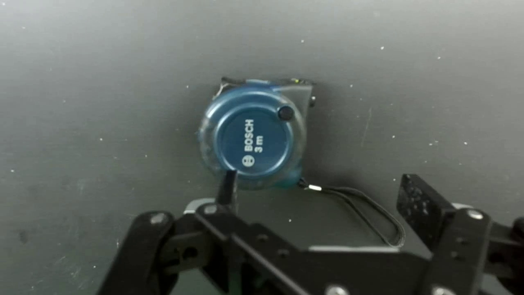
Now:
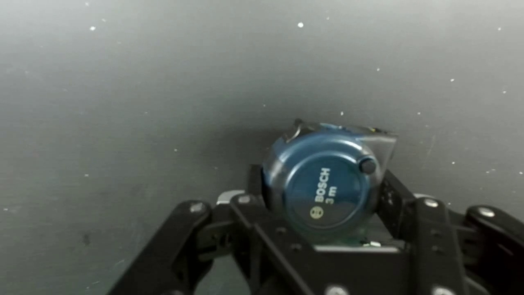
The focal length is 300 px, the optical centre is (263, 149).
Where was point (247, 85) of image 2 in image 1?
[166, 65]
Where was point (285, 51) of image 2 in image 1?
[202, 26]
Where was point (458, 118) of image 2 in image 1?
[393, 88]
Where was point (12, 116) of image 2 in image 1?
out of view
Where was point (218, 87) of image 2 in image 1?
[136, 69]
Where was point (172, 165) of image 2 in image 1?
[100, 155]
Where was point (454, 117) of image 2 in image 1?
[389, 88]
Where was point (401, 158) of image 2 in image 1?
[339, 134]
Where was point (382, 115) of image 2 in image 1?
[314, 90]
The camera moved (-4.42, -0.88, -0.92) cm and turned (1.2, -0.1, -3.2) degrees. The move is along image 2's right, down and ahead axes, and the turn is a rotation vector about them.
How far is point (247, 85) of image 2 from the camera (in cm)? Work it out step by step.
Match in image 1: (166, 65)
Lens distortion: small
With the camera's turn undone = (166, 65) rotated by (-1.2, 0.1, 3.2) degrees = (172, 67)
Disparity in x = 172 - 247 = -75 px
Pixels from centre = 172 - 263 = -91 px
Depth = (focal length * move right - pixels from centre * move ahead) / disparity = (300 * (-4.42) - (-91) * (-0.92)) / (-75) = (-1326 - 83.72) / (-75) = -1409.72 / (-75) = 18.8 cm
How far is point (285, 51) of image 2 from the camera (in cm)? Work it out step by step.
Match in image 1: (202, 26)
Lens distortion: small
With the camera's turn undone = (202, 26) rotated by (-1.2, 0.1, 3.2) degrees = (210, 30)
Disparity in x = 210 - 285 = -75 px
Pixels from centre = 210 - 263 = -53 px
Depth = (focal length * move right - pixels from centre * move ahead) / disparity = (300 * (-4.42) - (-53) * (-0.92)) / (-75) = (-1326 - 48.76) / (-75) = -1374.76 / (-75) = 18.3 cm
